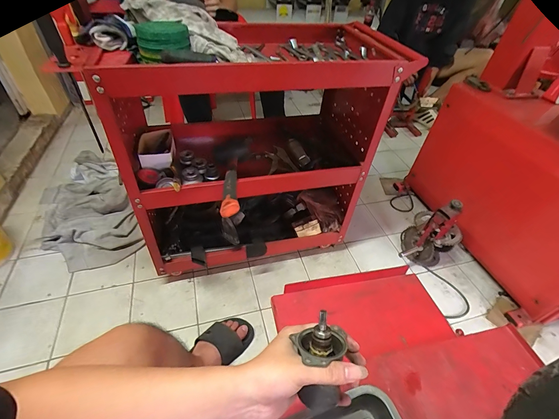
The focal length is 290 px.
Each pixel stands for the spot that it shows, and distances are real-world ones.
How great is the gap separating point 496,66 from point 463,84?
0.11m

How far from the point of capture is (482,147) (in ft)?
3.72

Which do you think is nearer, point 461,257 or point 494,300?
point 494,300

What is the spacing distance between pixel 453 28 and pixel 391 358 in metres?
1.87

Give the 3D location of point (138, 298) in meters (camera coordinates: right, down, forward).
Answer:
(-0.464, 0.293, 0.946)

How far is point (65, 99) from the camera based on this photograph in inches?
71.44

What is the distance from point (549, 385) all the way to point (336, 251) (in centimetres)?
80.7

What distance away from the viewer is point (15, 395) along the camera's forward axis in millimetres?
267

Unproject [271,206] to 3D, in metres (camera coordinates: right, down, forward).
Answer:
(-0.030, -0.012, 1.124)

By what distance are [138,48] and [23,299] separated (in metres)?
0.87

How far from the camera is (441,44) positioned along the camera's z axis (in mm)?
1677

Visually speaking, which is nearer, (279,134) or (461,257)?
(279,134)

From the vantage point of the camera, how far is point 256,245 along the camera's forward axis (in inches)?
37.32

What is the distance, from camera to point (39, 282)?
944 mm

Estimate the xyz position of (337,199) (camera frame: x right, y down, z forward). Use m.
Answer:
(0.215, -0.038, 1.061)

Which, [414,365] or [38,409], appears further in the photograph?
[414,365]

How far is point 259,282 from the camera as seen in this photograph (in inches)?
39.70

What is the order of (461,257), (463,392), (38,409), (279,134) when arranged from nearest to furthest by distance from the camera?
(38,409) < (463,392) < (279,134) < (461,257)

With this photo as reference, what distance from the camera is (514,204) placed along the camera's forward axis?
1.07 meters

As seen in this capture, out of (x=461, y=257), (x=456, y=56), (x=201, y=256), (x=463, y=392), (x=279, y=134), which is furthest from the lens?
(x=456, y=56)

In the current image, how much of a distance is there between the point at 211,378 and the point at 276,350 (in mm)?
73

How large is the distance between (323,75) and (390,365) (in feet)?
1.96

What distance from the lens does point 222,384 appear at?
0.29 m
